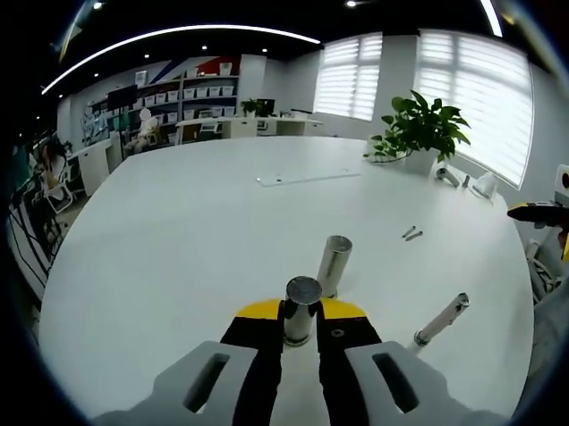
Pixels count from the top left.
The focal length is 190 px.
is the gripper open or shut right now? it's mostly closed, with the fingertips around a metal cylinder.
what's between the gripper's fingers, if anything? a silver metal cylinder
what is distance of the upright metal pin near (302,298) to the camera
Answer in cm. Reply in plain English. The upright metal pin near (302,298) has a depth from the camera of 9.2 cm.
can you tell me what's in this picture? a gripper reaches over a white table with some metal cylinders, a couple of small screw-like pieces and a potted plant on it, with office shelves and bright windows behind.
